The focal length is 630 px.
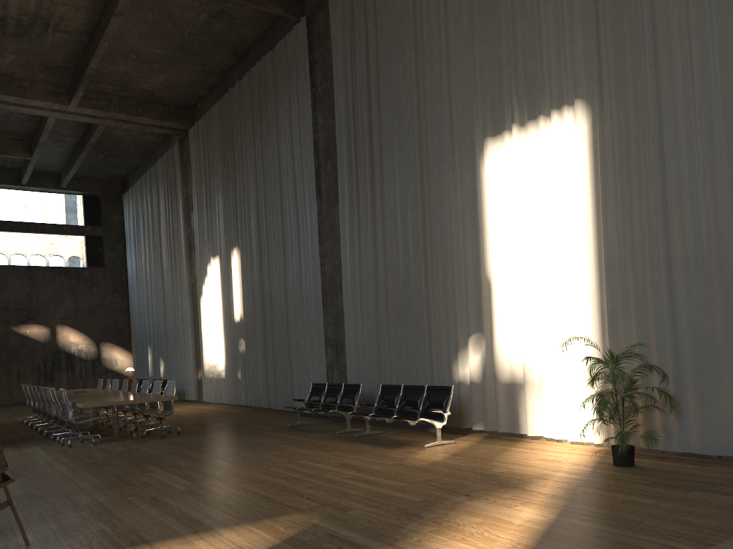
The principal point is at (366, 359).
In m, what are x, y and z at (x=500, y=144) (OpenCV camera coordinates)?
(1.93, -3.12, 9.10)

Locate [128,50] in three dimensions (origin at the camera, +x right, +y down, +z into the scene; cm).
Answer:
(-605, -786, 1598)

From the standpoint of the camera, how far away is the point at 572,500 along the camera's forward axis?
5.47 m

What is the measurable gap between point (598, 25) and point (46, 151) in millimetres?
21601

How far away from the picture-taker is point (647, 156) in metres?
7.21

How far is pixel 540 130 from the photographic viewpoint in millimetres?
8453

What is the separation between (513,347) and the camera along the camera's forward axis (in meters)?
9.04

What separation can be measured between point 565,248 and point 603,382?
2010 millimetres

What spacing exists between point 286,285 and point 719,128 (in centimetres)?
1000

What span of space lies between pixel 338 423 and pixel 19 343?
18.8 m

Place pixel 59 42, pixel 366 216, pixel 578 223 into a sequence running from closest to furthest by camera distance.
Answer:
pixel 578 223 → pixel 366 216 → pixel 59 42

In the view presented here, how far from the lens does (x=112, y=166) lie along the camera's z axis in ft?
83.1

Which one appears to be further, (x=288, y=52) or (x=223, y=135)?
(x=223, y=135)

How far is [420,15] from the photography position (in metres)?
10.4

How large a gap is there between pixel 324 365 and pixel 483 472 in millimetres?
7169

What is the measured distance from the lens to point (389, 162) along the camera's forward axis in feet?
37.2

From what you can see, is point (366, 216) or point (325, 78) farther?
point (325, 78)

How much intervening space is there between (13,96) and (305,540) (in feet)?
57.7

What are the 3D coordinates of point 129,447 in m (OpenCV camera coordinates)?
(-3.95, 1.47, 10.51)

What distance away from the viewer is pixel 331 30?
12.6 m

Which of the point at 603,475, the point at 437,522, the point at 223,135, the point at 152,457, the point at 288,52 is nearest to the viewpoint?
the point at 437,522

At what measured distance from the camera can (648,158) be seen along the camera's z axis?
7207mm
